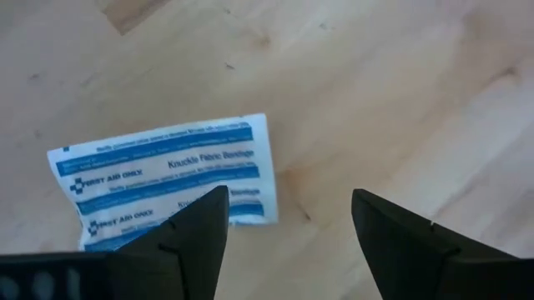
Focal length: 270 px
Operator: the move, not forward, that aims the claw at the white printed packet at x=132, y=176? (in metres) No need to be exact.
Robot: Left: 0.07 m, up: 0.01 m.
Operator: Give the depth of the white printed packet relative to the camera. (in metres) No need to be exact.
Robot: 0.11 m.
